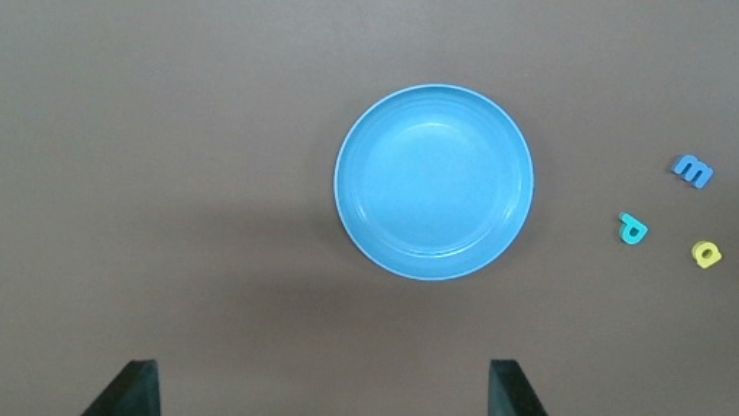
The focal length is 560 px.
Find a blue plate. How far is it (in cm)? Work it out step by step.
Position in the image: (435, 165)
Endpoints: (335, 182), (533, 182)
Apparent span = 533 - 335 = 198 px
Real span ~ 19.6 cm
Distance = focal length * real span / apparent span = 560 * 19.6 / 198 = 55.4 cm
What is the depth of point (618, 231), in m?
0.590
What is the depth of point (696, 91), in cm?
57.2
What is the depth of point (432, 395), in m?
0.608
